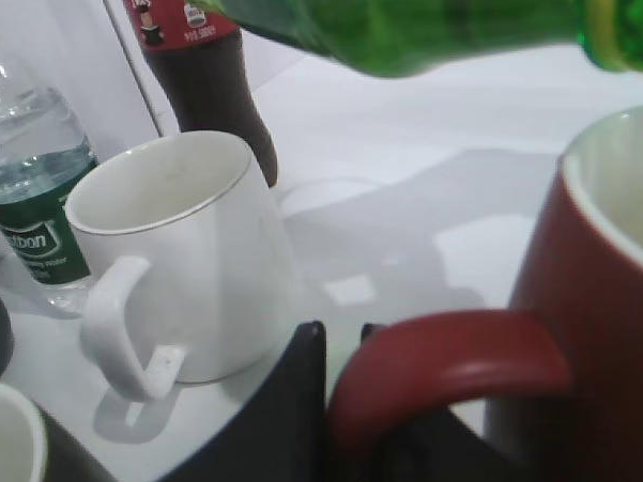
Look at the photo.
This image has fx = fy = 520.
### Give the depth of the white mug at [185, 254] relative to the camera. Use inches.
Approx. 7.8 in.

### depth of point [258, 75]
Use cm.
Approx. 52.5 cm.

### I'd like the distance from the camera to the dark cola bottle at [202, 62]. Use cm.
Approx. 28.5 cm.

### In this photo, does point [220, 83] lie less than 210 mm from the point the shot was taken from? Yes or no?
No.

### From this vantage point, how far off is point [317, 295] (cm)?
Approx. 27.0 cm.

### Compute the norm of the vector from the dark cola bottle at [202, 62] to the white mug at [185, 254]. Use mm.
Approx. 134 mm.

